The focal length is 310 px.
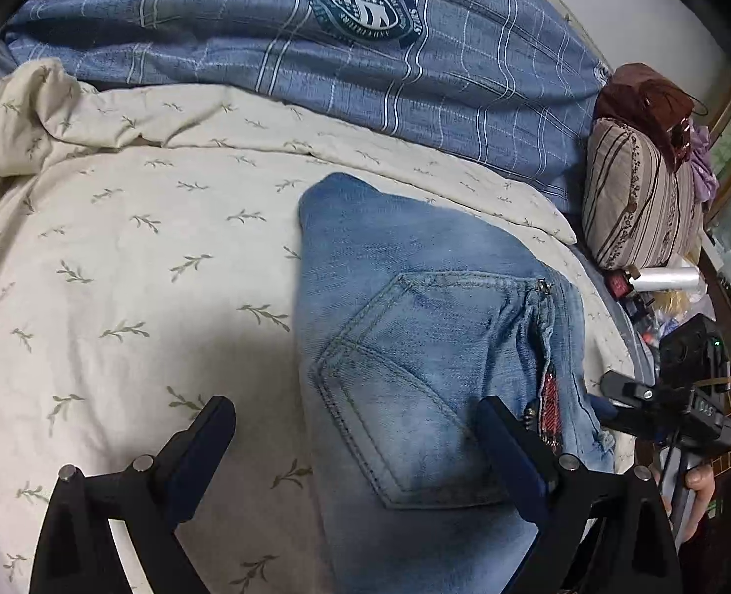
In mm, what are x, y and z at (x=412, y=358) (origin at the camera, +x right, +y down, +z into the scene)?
(18, 23, 112)

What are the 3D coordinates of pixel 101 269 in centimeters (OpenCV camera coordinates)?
(-14.1, -1.8, 11.7)

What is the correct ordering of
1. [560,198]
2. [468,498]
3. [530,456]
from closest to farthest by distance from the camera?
1. [530,456]
2. [468,498]
3. [560,198]

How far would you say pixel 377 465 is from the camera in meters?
0.10

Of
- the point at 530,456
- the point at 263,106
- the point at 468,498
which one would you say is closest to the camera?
the point at 530,456

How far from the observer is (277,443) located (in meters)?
0.11

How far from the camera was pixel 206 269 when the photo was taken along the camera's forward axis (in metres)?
0.15

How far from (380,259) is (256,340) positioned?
0.225 feet

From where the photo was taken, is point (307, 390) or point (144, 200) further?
point (144, 200)

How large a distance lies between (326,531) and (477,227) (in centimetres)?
15.8

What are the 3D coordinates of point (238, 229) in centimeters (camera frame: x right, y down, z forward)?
(-7.7, -4.2, 17.2)

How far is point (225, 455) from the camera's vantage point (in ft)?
0.33

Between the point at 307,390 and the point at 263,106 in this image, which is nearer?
the point at 307,390

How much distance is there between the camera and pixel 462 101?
353mm

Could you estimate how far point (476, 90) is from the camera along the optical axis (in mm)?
334

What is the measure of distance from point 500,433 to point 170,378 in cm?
13.0

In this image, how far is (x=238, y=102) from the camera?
0.25 m

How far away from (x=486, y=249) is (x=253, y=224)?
0.14 meters

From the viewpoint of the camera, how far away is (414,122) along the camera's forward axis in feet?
1.13

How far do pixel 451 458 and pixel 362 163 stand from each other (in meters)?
0.26

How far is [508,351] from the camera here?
12.2 cm

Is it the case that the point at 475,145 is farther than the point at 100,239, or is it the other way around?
the point at 475,145

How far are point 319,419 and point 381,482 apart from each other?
0.03m
